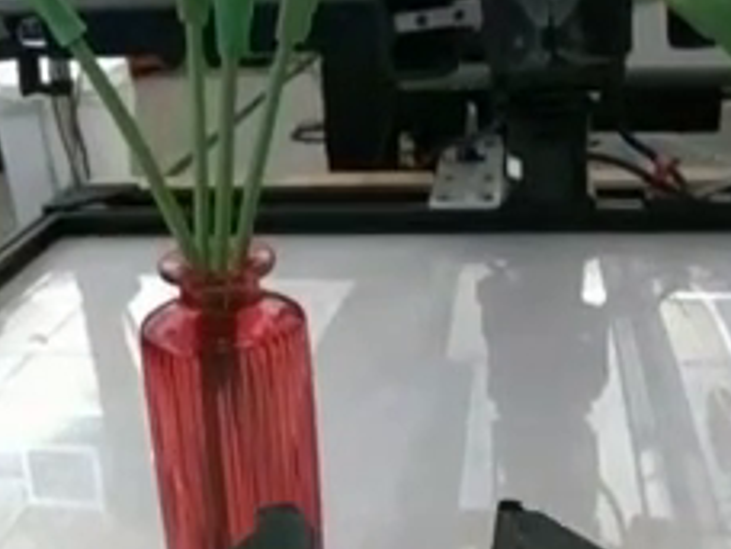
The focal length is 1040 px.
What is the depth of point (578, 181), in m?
0.735
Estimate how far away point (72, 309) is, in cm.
66.7
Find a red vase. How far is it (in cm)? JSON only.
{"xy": [222, 338], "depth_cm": 31.3}
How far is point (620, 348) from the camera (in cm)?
56.9
